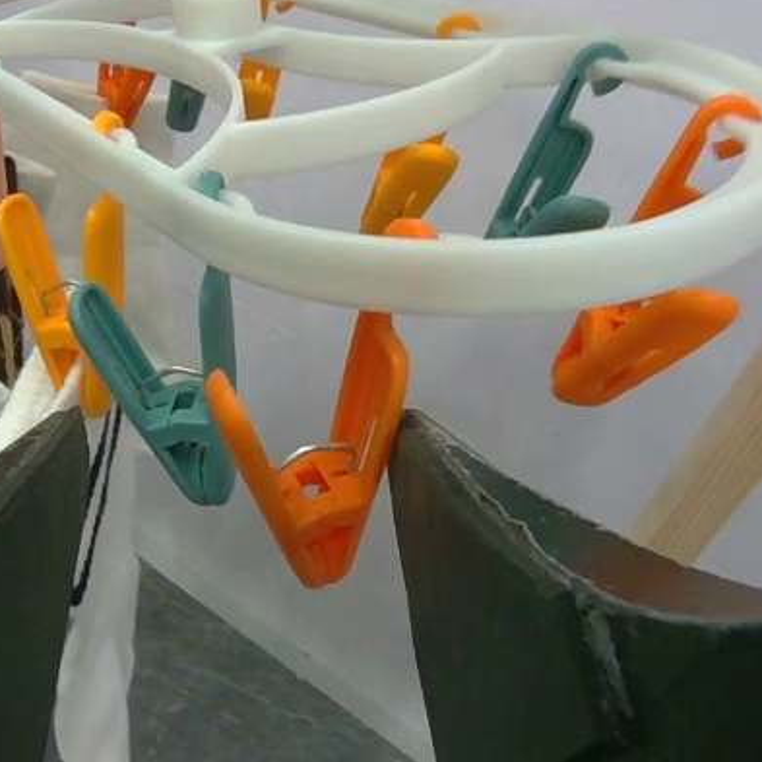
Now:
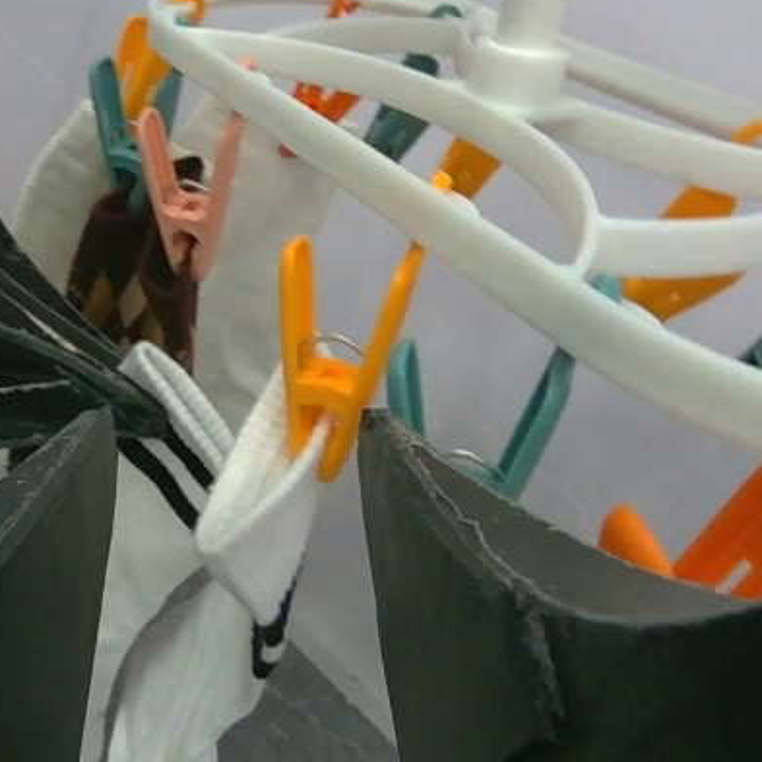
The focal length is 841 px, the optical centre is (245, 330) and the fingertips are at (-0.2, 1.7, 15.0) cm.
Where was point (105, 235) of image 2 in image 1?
out of view
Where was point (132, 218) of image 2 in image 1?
out of view
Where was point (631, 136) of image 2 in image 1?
[326, 50]
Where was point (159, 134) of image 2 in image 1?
out of view
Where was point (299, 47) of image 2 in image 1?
[35, 26]
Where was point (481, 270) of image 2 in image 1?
[124, 193]
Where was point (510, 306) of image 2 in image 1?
[151, 223]
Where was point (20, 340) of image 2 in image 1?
out of view
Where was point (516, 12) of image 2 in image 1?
out of view
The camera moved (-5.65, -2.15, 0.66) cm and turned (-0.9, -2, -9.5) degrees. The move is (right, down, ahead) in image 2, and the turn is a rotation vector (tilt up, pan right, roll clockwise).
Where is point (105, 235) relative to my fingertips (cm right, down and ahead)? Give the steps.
In image 1: out of view, so can't triangulate
Depth by eye: about 29.2 cm
Right of the camera = (x - centre x) * depth / focal length = (105 - 245) * 29.2 / 841 = -4.9 cm
Down from the camera = (y - centre y) * depth / focal length = (235 - 330) * 29.2 / 841 = -3.3 cm
From the fingertips = (right, down, depth) - fingertips = (-4.9, -3.3, 29.2) - (-0.2, 1.7, 15.0) = (-4.7, -5.0, 14.2) cm
Would the fingertips close on that exact spot? no
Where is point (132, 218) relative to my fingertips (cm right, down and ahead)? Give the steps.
In image 1: out of view, so can't triangulate
Depth by eye: about 28.3 cm
Right of the camera = (x - centre x) * depth / focal length = (132 - 245) * 28.3 / 841 = -3.8 cm
Down from the camera = (y - centre y) * depth / focal length = (218 - 330) * 28.3 / 841 = -3.8 cm
From the fingertips = (right, down, depth) - fingertips = (-3.8, -3.8, 28.3) - (-0.2, 1.7, 15.0) = (-3.6, -5.5, 13.3) cm
Would the fingertips close on that exact spot? no
